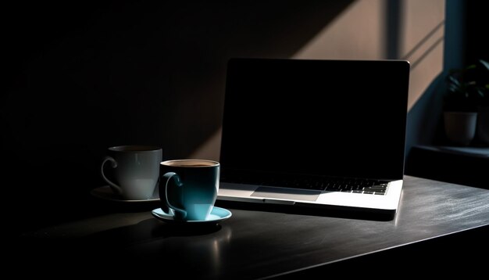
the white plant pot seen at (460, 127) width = 8 centimetres
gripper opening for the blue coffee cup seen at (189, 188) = 9 centimetres
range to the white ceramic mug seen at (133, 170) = 130 centimetres
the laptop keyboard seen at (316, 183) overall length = 29 centimetres
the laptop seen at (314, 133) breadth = 34 centimetres
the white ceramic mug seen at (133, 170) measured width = 9 centimetres
